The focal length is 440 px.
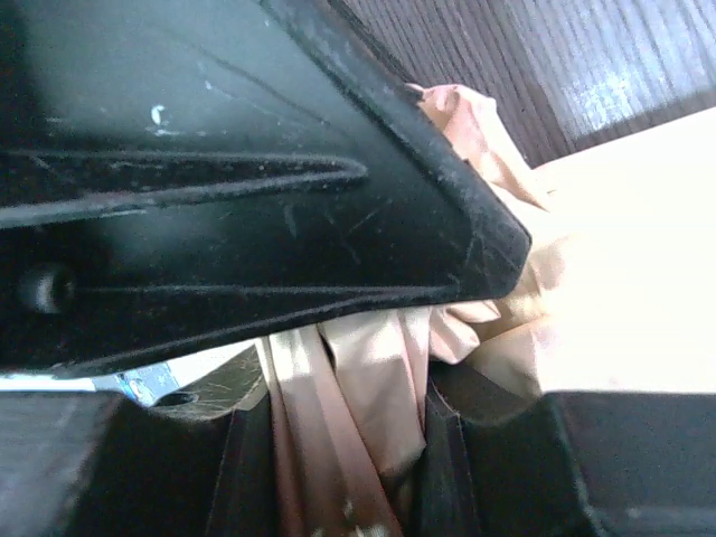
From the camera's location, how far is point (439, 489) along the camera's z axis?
7.3 centimetres

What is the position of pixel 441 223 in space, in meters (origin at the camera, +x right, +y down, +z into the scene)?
(0.012, -0.007, 0.066)

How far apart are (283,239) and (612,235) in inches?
3.31

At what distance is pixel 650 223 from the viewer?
10.2 centimetres

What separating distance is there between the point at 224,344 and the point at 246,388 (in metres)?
0.020

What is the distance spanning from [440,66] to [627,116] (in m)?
0.048

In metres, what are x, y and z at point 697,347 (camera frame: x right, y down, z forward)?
(0.077, 0.018, 0.099)

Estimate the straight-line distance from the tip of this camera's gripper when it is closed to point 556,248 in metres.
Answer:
0.070

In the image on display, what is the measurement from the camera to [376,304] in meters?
0.071

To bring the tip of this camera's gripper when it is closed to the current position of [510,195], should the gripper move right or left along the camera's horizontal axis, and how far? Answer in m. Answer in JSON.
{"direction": "right", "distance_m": 0.031}

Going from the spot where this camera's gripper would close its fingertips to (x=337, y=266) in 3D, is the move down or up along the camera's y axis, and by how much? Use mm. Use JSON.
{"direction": "up", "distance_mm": 18}

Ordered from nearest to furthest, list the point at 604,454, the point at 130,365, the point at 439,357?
the point at 604,454, the point at 130,365, the point at 439,357

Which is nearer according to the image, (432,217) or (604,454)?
(604,454)

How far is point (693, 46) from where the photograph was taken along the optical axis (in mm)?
90

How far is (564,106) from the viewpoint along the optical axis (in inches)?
4.18

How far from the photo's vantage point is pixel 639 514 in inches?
1.14

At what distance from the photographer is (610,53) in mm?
98

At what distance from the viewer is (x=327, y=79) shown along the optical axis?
0.051 meters

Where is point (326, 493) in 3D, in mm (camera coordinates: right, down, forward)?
(-6, 38, 74)

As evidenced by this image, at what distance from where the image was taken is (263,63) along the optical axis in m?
0.050

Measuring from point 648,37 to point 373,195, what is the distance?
8.0 centimetres

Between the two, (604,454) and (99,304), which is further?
(99,304)

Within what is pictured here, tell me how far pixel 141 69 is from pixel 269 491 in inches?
2.94

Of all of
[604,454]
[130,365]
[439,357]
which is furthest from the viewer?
[439,357]

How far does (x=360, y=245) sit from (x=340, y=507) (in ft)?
0.148

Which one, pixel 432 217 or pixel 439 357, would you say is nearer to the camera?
pixel 432 217

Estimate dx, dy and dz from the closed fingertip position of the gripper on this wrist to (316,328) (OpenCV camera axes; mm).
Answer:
(-5, -7, -72)
